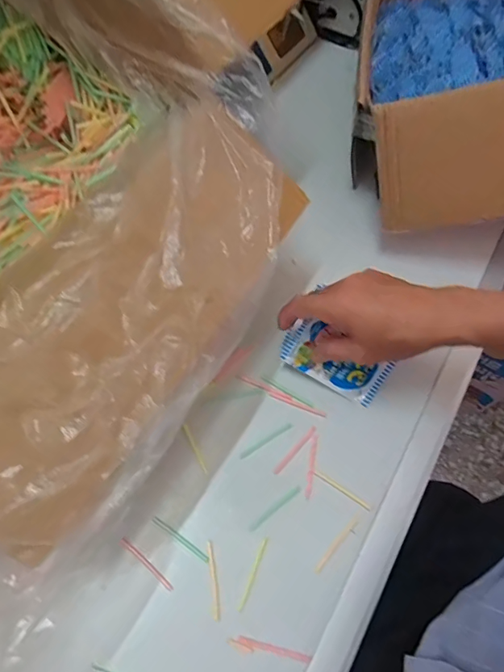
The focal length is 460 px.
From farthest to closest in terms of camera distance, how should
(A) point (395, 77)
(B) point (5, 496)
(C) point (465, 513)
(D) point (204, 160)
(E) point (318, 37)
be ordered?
(E) point (318, 37) > (A) point (395, 77) > (C) point (465, 513) > (D) point (204, 160) > (B) point (5, 496)

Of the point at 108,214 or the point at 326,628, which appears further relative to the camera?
the point at 326,628

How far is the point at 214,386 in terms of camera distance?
0.48m

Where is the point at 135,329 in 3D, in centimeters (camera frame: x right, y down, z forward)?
(-8.3, -0.4, 33.0)

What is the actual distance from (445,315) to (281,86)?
66.8 centimetres

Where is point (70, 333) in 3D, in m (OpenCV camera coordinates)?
(-0.121, -0.001, 0.308)

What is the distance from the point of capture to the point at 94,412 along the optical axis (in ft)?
1.00

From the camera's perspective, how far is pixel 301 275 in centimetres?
55.8

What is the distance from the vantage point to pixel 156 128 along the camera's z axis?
371 mm

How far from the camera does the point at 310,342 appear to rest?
0.46 meters

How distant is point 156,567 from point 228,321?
0.747ft

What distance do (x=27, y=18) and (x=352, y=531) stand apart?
562 mm

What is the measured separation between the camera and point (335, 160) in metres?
0.93

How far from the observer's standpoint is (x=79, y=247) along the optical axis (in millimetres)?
320

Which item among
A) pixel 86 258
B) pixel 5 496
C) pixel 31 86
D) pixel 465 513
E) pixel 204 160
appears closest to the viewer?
pixel 5 496

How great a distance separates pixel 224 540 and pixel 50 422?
0.661ft

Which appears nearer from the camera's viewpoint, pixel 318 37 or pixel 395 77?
pixel 395 77

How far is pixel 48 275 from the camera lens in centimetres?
30.3

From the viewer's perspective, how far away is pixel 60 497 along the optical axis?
28.2 centimetres

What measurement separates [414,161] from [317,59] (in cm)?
42.6

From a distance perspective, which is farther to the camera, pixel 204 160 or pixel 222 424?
pixel 222 424

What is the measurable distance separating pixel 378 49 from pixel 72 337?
54.0 cm

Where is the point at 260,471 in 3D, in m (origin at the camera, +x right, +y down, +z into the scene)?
(0.008, 0.129, 0.439)
